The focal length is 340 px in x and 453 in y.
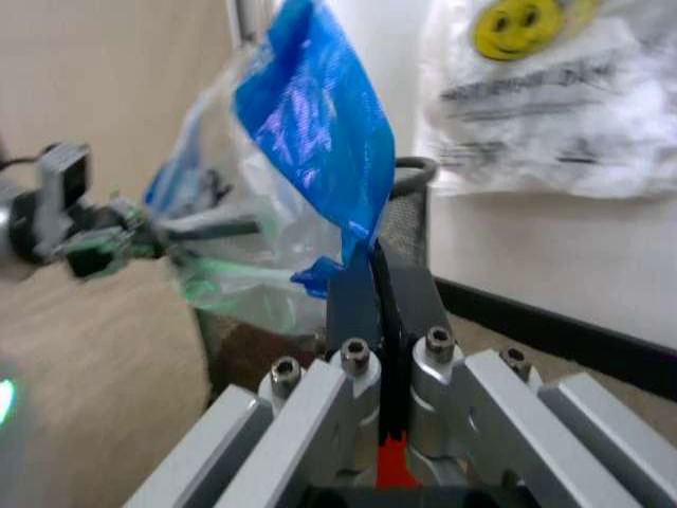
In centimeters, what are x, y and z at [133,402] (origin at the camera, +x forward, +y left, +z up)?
(61.5, 36.4, -19.8)

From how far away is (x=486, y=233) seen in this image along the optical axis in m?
0.58

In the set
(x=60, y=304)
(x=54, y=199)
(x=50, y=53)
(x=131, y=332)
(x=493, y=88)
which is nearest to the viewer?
(x=54, y=199)

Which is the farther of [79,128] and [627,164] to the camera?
[79,128]

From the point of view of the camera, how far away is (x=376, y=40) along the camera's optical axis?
0.72 metres

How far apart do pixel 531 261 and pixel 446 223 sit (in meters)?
0.16

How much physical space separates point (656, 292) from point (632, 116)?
0.16 m

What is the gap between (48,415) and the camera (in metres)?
0.63

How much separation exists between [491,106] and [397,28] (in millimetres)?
277

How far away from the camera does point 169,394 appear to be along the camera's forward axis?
614 millimetres

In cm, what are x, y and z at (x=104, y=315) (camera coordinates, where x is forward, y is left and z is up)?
(98.1, 66.7, -12.8)

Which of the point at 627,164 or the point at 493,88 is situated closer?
the point at 627,164

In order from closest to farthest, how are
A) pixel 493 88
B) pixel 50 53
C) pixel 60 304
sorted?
pixel 493 88 < pixel 60 304 < pixel 50 53

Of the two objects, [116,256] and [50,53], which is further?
[50,53]

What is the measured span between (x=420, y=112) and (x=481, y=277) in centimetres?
24.3

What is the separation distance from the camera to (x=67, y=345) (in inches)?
33.90

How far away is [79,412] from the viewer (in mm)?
617

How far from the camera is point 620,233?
42.2 centimetres

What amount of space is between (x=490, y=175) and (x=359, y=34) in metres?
0.43

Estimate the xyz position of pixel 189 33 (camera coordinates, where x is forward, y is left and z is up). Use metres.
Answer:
(2.034, 0.867, 1.003)

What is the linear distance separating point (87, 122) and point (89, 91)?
12.2 centimetres

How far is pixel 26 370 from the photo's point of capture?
782 millimetres

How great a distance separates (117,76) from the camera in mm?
1865
